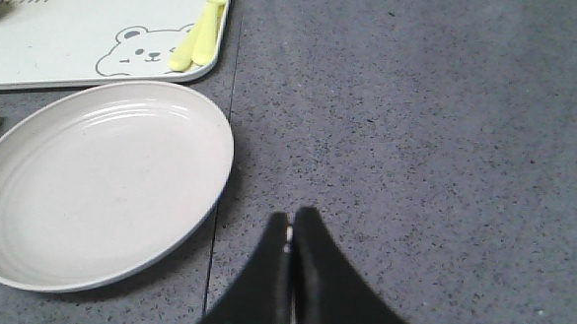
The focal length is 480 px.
Relative to the gripper, which way, left or right in the camera view, is the yellow fork @ [201, 32]'s sideways misalignment? Format: JSON Answer: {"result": "left"}
To bring the yellow fork @ [201, 32] within the gripper's grasp, should the gripper travel toward the camera image's right side? Format: JSON Answer: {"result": "no"}
